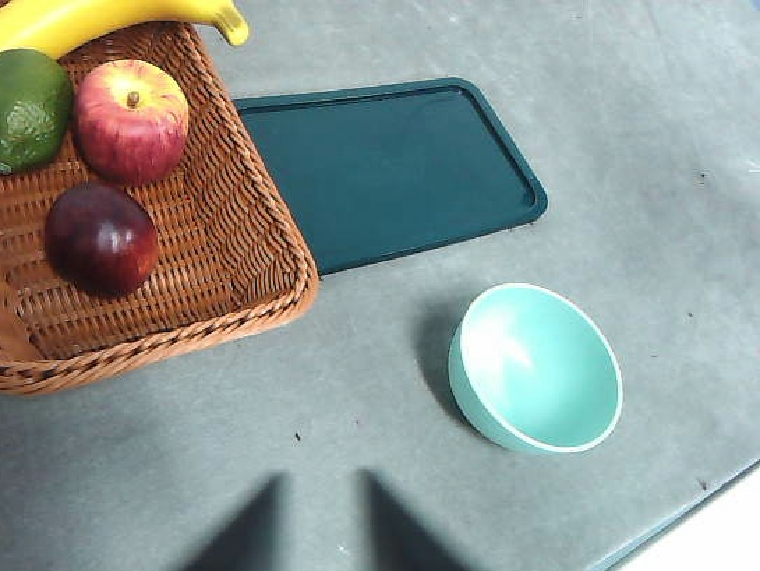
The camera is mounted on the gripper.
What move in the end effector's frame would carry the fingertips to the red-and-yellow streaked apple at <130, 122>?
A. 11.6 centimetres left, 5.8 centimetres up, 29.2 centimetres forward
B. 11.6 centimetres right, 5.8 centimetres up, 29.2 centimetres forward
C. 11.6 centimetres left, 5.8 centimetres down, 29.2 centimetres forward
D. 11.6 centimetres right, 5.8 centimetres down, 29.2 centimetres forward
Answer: A
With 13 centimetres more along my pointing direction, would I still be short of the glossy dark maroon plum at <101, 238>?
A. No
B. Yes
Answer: B
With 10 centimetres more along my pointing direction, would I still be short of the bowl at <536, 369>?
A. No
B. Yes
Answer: B
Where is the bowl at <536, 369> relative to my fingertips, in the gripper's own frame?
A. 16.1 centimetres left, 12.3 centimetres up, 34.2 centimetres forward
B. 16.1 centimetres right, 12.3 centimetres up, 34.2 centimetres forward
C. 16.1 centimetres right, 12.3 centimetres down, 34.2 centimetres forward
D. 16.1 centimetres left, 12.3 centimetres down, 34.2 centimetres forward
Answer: C
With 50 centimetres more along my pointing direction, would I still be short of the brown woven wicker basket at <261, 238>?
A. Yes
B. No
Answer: B
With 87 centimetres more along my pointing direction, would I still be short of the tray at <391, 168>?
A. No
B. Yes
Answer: A
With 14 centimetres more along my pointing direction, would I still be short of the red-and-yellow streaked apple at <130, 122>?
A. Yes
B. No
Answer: A
